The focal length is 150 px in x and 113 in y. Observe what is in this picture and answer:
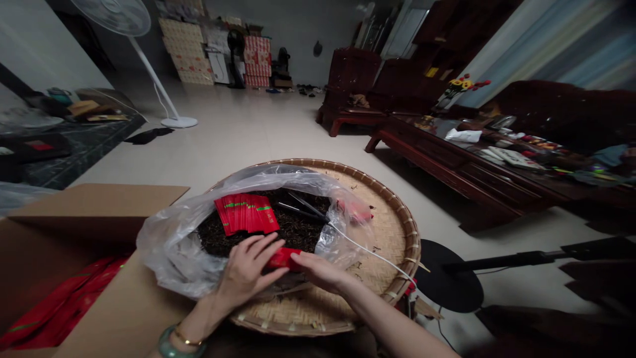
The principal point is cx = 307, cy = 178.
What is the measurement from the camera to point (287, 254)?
1.070 feet

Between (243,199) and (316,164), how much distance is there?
16.23 inches

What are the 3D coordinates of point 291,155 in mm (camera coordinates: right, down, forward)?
(-150, -290, 1468)

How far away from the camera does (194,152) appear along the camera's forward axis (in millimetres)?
1380

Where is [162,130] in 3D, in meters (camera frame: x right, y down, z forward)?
(-1.419, -0.630, 1.522)

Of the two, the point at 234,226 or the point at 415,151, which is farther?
the point at 415,151

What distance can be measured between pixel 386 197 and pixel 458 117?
292.2cm

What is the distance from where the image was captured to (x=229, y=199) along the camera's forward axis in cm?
40.5

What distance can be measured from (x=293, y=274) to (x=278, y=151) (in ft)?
4.385

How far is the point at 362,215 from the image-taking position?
1.464ft

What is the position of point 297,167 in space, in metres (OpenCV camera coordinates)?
(-0.033, -0.048, 0.521)

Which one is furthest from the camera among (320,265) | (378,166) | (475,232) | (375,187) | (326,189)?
(378,166)

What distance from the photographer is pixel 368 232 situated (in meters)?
0.418

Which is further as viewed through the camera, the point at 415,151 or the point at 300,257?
the point at 415,151

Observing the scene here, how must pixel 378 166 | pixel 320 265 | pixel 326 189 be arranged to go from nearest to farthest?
pixel 320 265
pixel 326 189
pixel 378 166

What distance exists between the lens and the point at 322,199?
0.471 meters

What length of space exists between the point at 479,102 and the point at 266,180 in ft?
10.961

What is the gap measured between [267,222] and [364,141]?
1966 mm

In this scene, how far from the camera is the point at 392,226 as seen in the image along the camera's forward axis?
1.742ft

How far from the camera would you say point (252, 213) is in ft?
1.330

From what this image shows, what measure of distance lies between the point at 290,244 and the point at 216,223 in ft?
0.666

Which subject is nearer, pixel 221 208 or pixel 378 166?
pixel 221 208

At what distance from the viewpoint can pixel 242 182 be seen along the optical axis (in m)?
0.379
